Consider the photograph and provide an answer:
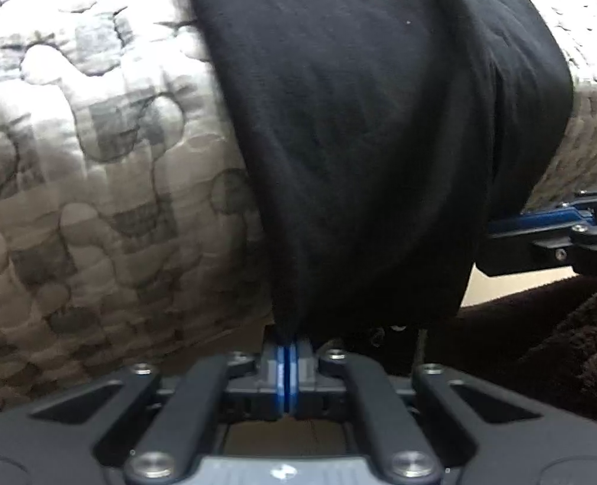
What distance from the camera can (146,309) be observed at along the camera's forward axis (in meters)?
0.148

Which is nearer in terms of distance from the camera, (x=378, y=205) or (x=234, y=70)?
(x=234, y=70)

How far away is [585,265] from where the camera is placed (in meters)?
0.157

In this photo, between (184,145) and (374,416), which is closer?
(374,416)

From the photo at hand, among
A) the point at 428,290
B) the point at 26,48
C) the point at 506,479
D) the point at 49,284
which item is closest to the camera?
the point at 506,479

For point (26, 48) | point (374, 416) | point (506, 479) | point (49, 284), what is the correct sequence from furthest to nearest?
point (49, 284) → point (26, 48) → point (374, 416) → point (506, 479)

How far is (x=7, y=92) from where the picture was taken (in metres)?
0.092

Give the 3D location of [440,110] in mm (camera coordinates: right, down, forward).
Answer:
(47, -43, 137)

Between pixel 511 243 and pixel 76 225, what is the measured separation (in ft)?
0.550

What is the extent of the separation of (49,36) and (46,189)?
0.044 m

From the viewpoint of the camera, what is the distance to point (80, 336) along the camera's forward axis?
141mm

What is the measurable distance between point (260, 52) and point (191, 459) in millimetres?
101

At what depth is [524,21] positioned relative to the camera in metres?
0.176

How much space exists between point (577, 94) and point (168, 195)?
8.14 inches

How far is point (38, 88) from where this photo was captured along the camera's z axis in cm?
9.7

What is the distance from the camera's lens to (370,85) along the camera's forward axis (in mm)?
123

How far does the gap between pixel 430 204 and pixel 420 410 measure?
73mm

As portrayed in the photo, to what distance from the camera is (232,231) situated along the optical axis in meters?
0.141

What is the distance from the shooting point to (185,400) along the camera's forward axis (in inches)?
3.07

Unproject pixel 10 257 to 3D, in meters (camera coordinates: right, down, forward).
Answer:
(-0.082, 0.005, 0.107)

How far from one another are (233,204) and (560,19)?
224 millimetres

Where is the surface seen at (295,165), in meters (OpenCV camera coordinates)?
(-0.001, -0.021, 0.117)

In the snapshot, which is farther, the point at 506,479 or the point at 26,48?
the point at 26,48
